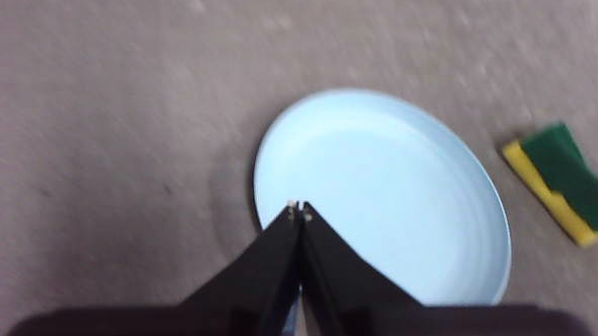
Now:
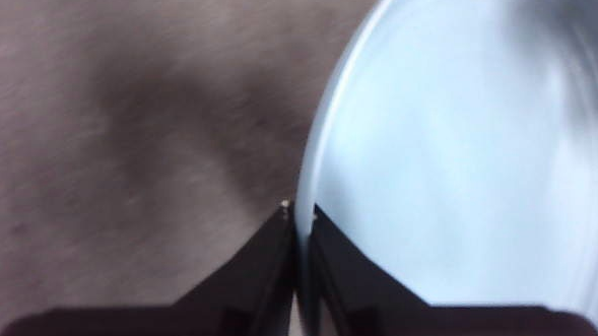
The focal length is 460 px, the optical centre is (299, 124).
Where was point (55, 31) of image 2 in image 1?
[217, 72]
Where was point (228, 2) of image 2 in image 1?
[337, 82]
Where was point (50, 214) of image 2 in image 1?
[193, 189]
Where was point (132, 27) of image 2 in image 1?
[269, 82]
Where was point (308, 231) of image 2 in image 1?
on the gripper
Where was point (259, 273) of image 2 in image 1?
on the gripper
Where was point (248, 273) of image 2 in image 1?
on the gripper
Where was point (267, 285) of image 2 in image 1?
on the gripper
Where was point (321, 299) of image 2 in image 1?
on the gripper
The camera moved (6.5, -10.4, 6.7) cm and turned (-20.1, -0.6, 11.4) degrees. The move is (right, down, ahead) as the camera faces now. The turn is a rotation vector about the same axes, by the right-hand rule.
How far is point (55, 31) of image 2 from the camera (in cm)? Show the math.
Same point in image 1: (217, 72)
Lens distortion: small
Corrected for the turn = (217, 72) rotated by (20.1, 0.6, -11.4) degrees = (187, -85)
Disparity in x = 187 - 55 = 132 px
Pixels from centre = 187 - 299 = -112 px
Depth = (focal length * move right - pixels from centre * move ahead) / disparity = (460 * 6.5 - (-112) * 6.7) / 132 = (2990 - (-750.4)) / 132 = 3740.4 / 132 = 28.3 cm
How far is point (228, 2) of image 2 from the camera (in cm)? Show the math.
Same point in image 1: (337, 82)
Lens distortion: small
Corrected for the turn = (337, 82) rotated by (20.1, 0.6, -11.4) degrees = (319, -101)
Disparity in y = -101 - 2 = -103 px
Pixels from centre = -101 - 124 = -225 px
Depth = (focal length * move down - pixels from centre * move ahead) / disparity = (460 * (-10.4) - (-225) * 6.7) / (-103) = (-4784 - (-1507.5)) / (-103) = -3276.5 / (-103) = 31.8 cm
